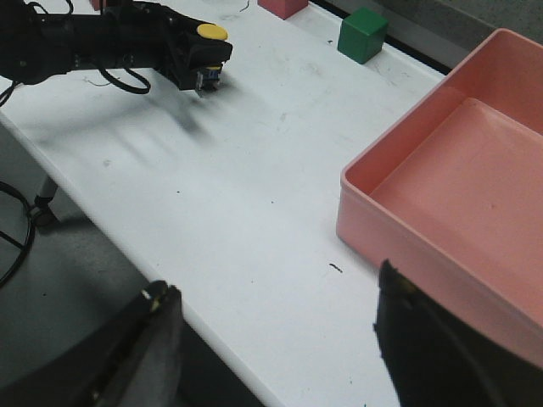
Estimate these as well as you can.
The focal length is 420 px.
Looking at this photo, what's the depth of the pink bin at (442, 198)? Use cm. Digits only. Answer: 47.4
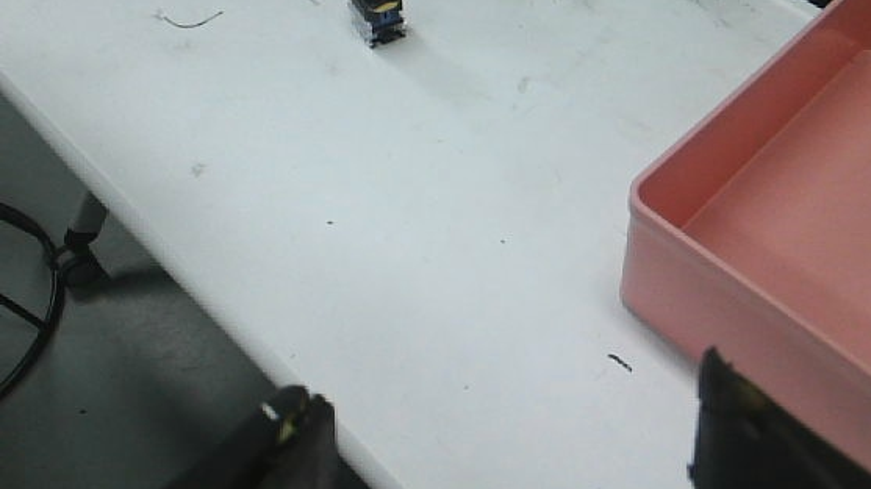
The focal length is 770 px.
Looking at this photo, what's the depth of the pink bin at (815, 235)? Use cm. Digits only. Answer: 47.7
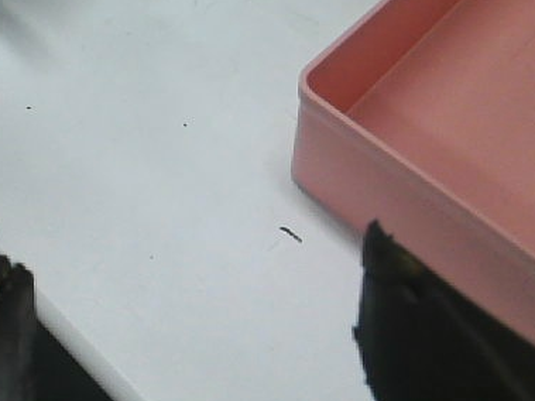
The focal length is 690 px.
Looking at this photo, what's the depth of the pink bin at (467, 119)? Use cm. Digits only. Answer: 47.5
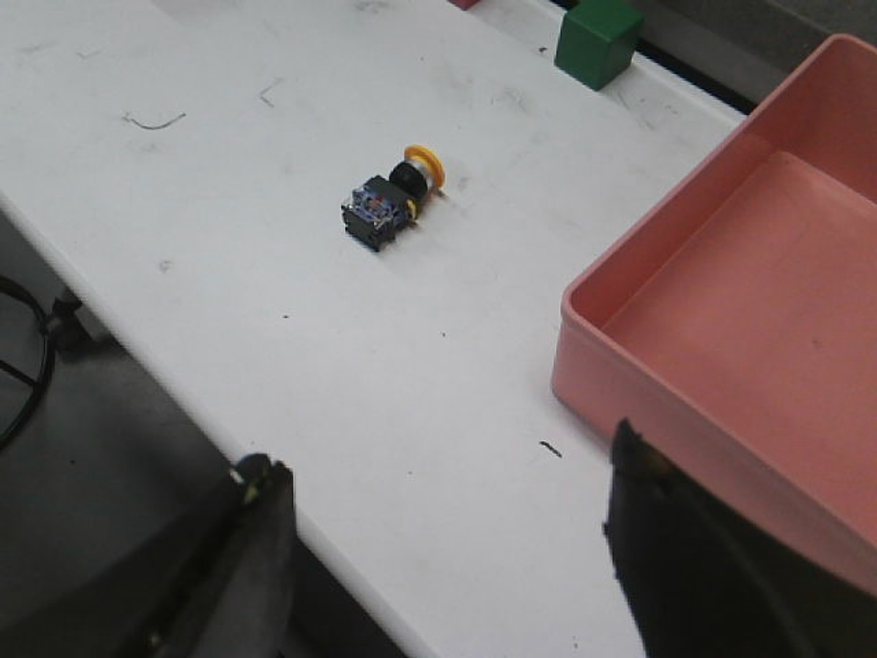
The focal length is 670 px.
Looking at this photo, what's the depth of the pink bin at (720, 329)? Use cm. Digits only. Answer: 45.4
